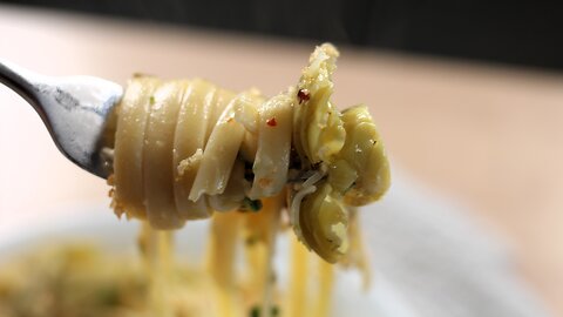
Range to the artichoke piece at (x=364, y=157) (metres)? 0.242 m.
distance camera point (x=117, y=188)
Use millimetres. 249 mm.
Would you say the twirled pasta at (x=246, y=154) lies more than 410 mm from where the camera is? No.
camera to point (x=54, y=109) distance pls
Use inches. 10.0 in.
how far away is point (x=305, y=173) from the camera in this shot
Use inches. 9.5 in.
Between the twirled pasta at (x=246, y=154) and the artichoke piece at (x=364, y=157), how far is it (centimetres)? 2.7 cm.
